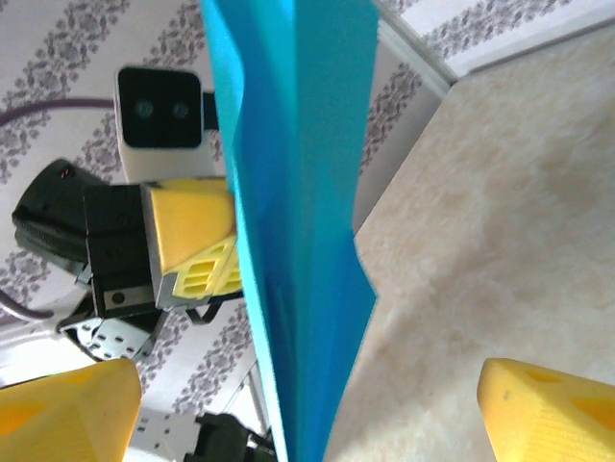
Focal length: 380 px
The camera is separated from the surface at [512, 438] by 0.081 m.
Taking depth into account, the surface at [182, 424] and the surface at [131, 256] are 0.364 m apart.
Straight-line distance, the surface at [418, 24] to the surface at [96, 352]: 0.796 m.
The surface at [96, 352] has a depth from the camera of 0.295 m.
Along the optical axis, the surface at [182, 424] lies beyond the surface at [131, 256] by 0.277 m.
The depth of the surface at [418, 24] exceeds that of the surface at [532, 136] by 0.258 m.
